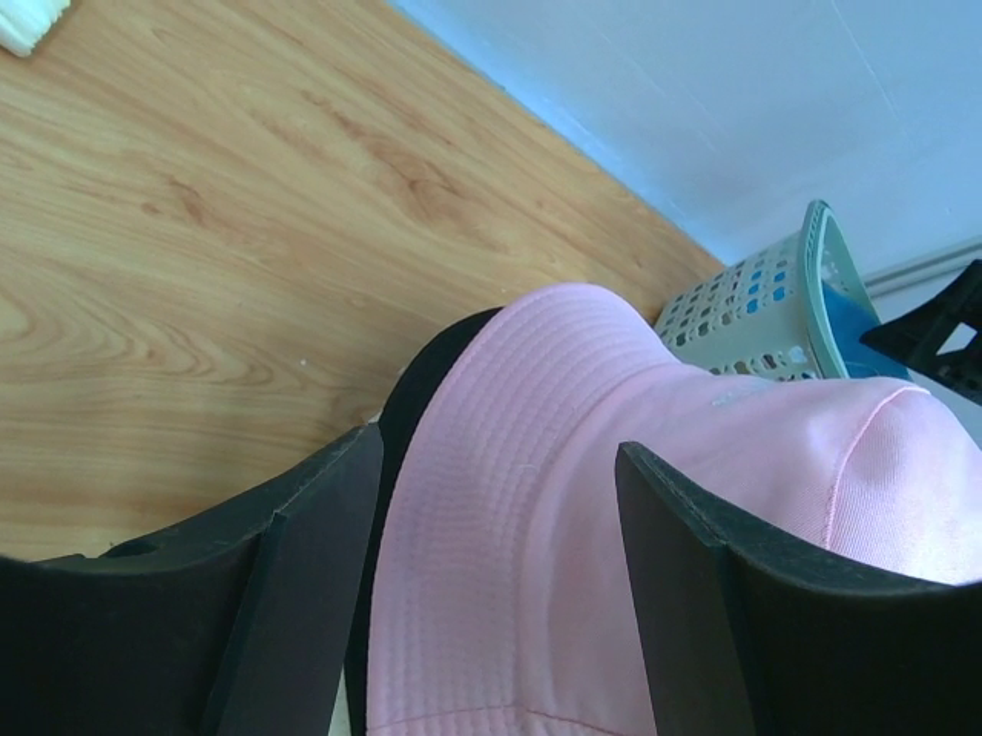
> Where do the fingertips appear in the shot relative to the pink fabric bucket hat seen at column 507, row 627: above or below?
Above.
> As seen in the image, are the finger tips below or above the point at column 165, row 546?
Above.
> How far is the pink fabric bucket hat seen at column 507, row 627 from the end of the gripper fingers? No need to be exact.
0.07 metres.
